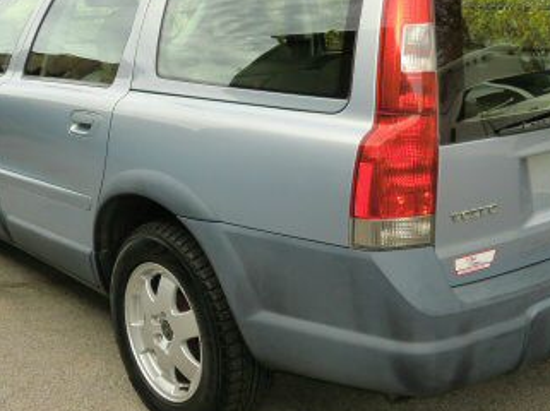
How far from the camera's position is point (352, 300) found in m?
2.41

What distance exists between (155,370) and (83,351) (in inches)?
27.1

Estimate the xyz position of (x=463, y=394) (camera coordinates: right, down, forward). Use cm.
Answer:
(72, 72, 333)

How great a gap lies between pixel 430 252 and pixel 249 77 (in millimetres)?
819

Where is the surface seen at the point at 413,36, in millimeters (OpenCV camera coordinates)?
(379, -461, 2332)

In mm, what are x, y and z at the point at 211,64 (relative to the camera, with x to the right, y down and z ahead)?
(-213, -476, 2876)

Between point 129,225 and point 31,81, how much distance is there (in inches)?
38.0

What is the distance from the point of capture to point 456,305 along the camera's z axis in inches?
93.2

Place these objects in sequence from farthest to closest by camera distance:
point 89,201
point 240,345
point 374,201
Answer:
1. point 89,201
2. point 240,345
3. point 374,201

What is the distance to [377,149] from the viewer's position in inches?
90.8

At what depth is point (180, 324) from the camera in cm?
302

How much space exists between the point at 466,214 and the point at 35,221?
2110 mm

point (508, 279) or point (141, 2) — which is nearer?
point (508, 279)

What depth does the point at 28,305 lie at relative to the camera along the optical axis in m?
4.31

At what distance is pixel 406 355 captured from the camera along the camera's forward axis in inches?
92.9

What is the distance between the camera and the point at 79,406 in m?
3.32

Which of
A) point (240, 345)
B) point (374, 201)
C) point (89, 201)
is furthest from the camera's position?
point (89, 201)

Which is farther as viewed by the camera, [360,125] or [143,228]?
[143,228]

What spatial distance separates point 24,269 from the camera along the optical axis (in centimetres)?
482

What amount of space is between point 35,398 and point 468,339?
1816mm

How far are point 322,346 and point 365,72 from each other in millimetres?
799

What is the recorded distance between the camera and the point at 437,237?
2367mm

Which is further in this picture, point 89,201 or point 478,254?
point 89,201
